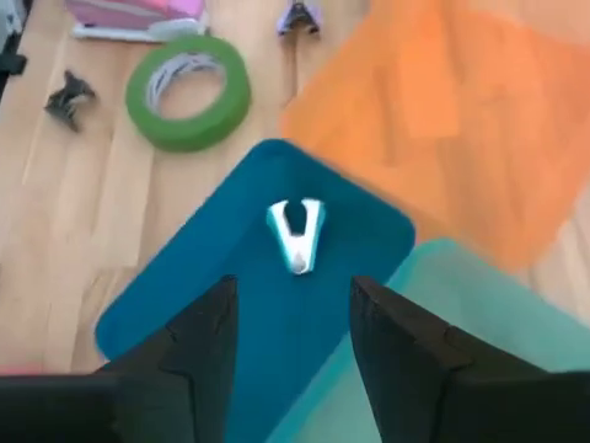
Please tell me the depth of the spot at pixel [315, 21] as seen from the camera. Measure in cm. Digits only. 38.8
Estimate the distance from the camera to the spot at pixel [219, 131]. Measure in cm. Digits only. 35.4
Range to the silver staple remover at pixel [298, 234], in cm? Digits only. 30.9
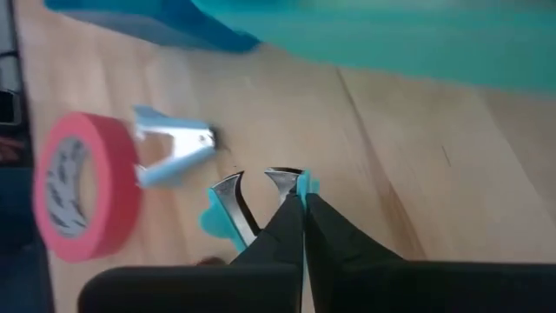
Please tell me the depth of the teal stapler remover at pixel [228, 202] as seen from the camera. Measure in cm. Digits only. 13.2
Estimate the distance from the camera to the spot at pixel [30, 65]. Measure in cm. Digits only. 33.1
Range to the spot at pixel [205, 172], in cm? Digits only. 18.3
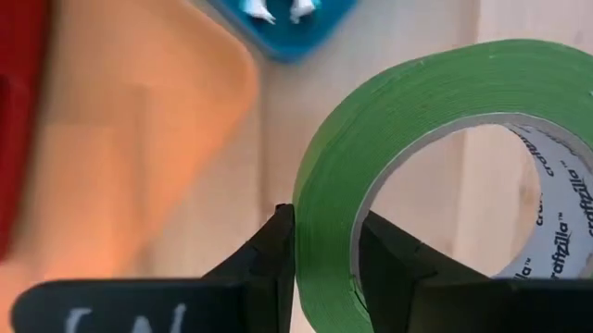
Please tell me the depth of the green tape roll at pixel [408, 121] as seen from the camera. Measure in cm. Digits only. 8.5
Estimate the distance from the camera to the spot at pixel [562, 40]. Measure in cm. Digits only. 19.8
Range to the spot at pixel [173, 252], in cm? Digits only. 19.1
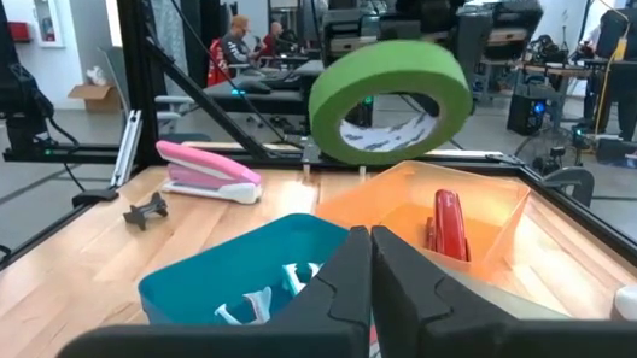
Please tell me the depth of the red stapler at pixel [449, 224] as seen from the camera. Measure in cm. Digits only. 43.9
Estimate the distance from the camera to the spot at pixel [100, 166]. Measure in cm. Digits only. 80.1
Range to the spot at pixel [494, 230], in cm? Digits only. 52.9
